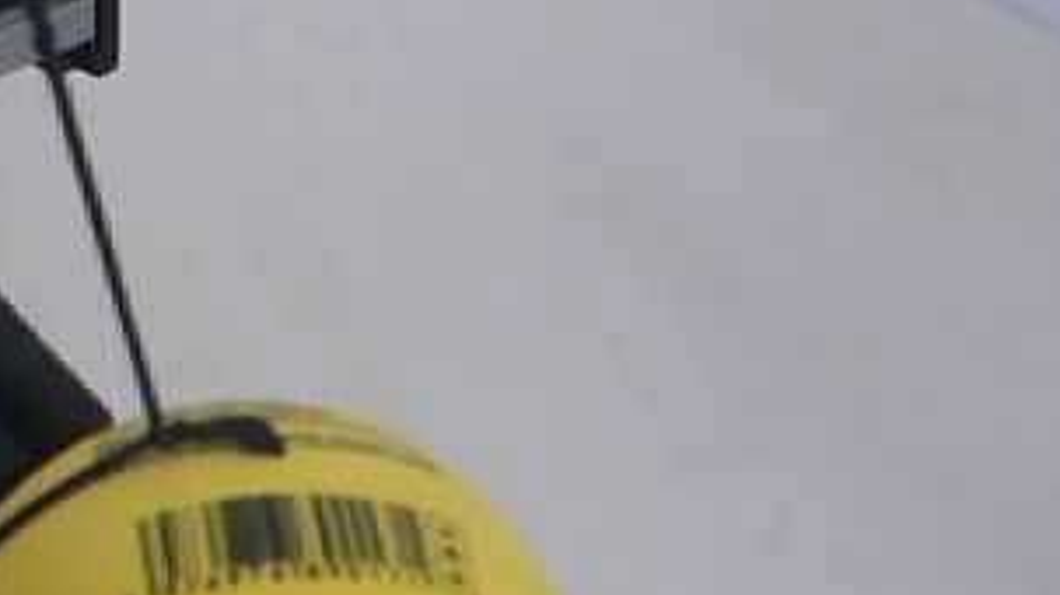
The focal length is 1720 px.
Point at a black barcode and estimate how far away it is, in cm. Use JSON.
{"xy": [271, 537], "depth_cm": 12.1}
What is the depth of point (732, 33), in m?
0.63
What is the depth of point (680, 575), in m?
0.42
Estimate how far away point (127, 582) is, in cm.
11.9
